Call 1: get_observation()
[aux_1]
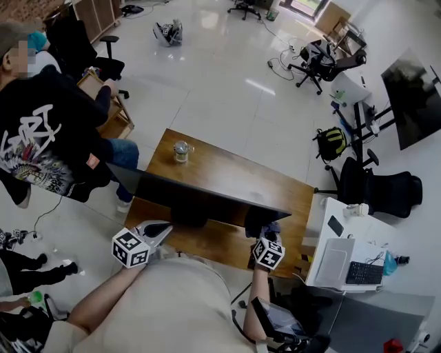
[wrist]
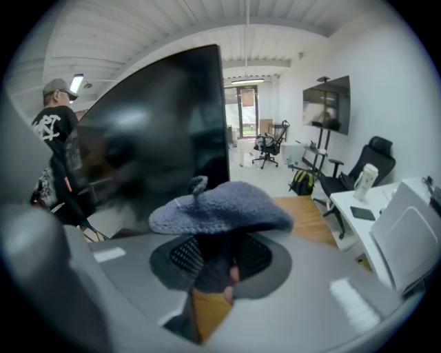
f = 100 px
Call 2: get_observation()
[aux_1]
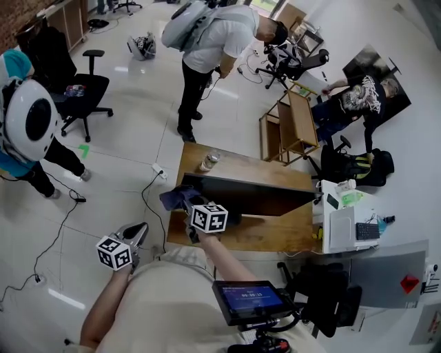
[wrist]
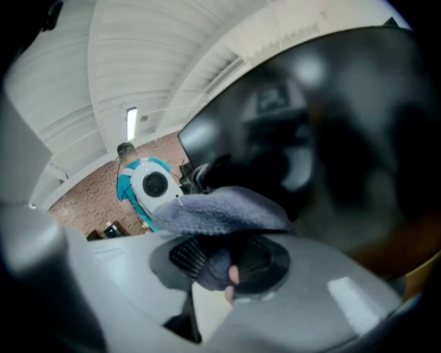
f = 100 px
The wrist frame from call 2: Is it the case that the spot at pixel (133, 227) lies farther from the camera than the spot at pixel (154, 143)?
No
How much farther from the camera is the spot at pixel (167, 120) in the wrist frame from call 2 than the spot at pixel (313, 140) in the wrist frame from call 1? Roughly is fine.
1.5 m
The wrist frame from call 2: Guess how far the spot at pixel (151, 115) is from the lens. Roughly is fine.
2.5 m
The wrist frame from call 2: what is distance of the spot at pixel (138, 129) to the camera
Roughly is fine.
2.6 m
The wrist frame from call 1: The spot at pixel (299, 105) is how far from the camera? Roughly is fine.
2.1 m
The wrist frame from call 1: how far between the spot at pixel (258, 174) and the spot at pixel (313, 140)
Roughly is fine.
1.5 m
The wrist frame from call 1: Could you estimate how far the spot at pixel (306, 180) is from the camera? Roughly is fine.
1.2 m
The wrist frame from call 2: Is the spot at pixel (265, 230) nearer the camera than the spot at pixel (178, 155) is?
Yes
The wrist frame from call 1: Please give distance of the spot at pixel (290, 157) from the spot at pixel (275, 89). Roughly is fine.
3.2 m
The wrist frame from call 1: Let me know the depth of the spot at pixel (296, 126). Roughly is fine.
2.5 m
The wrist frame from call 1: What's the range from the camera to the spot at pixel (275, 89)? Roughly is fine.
3.3 m
